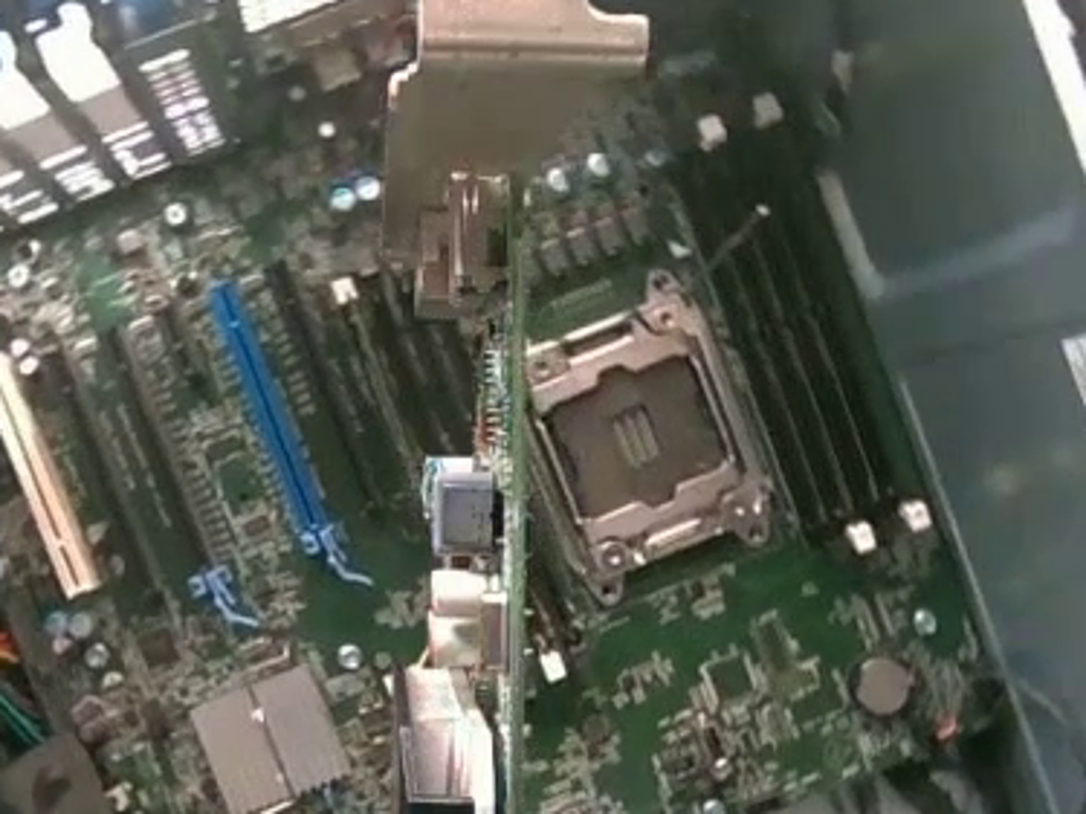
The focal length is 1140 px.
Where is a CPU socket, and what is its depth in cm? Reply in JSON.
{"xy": [650, 450], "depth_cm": 39.8}
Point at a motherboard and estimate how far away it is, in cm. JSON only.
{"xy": [186, 395], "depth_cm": 39.7}
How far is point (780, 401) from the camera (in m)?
0.40
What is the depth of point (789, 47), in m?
0.38
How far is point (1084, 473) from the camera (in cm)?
31.2
